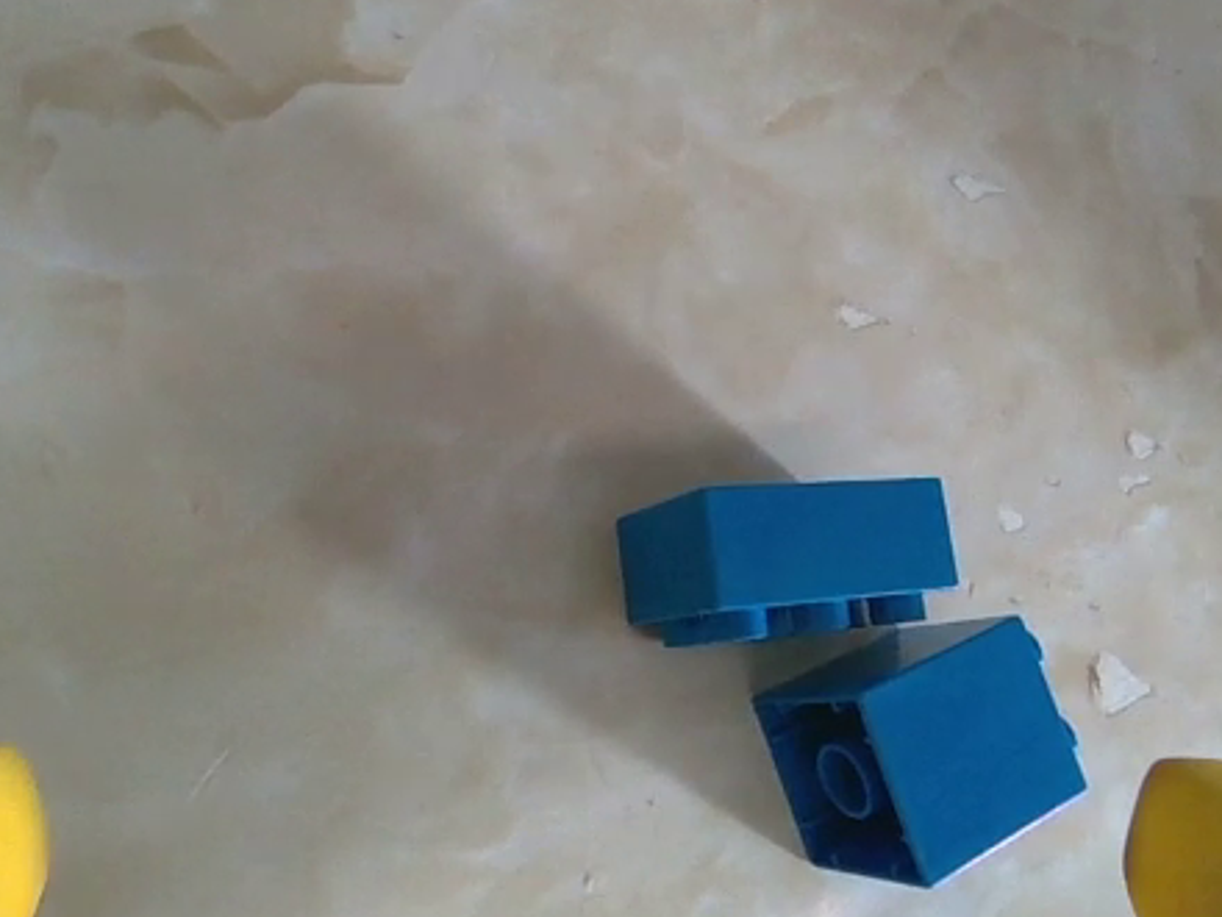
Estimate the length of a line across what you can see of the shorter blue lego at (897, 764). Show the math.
True span ≈ 4.8 cm
Opposite edges: (791, 806), (1053, 704)
Apparent span = √((1053 − 791)² + (806 − 704)²) = 281 px
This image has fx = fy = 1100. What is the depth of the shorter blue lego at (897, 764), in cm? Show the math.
Distance = focal length × true span ÷ apparent span = 1100 × 4.8 ÷ 281 = 18.8 cm
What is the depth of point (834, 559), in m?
0.175
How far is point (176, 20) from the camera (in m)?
0.189
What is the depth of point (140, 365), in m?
0.172
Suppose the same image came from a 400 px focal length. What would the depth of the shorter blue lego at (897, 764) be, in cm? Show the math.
Distance = focal length × true span ÷ apparent span = 400 × 4.8 ÷ 281 = 6.8 cm
